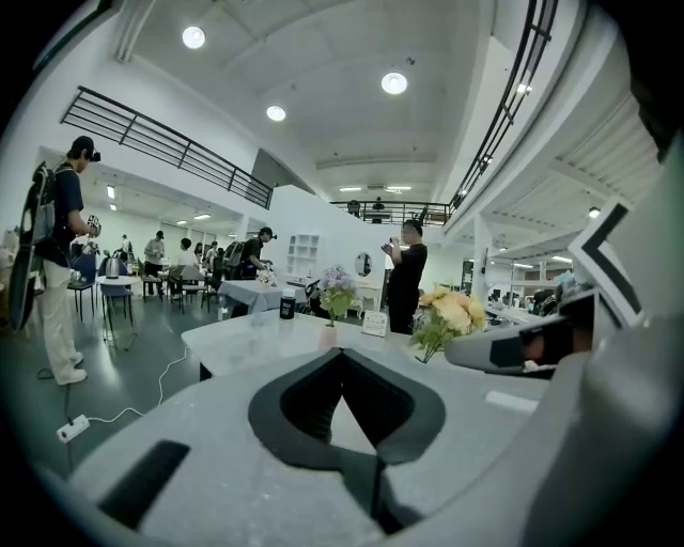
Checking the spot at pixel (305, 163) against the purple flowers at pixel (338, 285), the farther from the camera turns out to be the spot at pixel (305, 163).
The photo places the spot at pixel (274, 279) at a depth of 5.1 feet.
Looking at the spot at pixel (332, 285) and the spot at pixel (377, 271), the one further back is the spot at pixel (377, 271).
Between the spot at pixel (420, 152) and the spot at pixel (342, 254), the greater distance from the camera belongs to the spot at pixel (420, 152).
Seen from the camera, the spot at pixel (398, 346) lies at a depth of 2.1 feet.
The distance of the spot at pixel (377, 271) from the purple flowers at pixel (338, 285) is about 11.5 feet.
